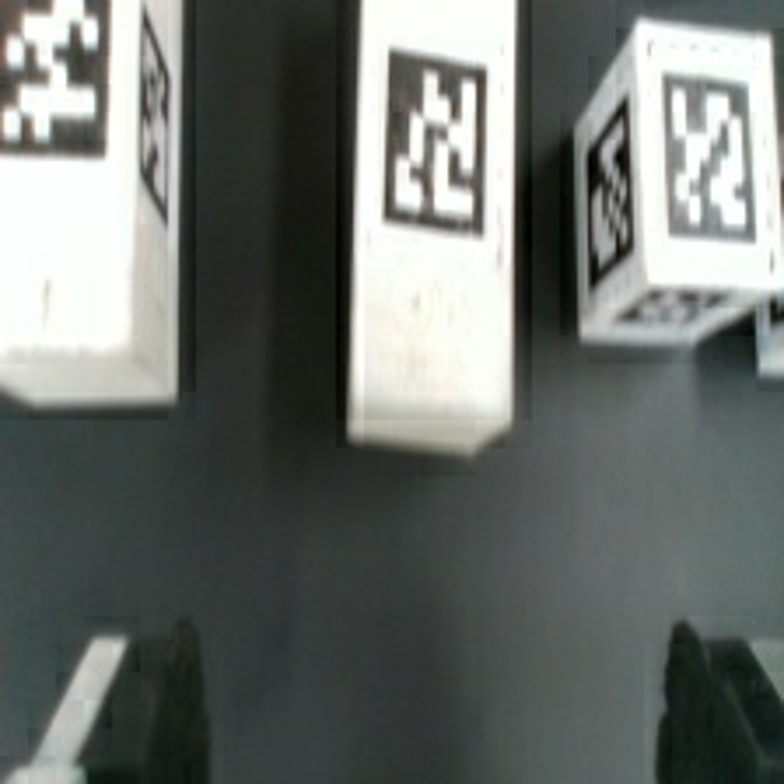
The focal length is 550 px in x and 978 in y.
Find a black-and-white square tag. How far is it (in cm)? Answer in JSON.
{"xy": [435, 138], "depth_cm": 10.6}
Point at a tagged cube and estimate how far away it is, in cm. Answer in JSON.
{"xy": [92, 96], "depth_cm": 9.9}
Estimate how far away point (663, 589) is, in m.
0.136
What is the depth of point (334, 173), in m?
0.134
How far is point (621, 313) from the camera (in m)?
0.125
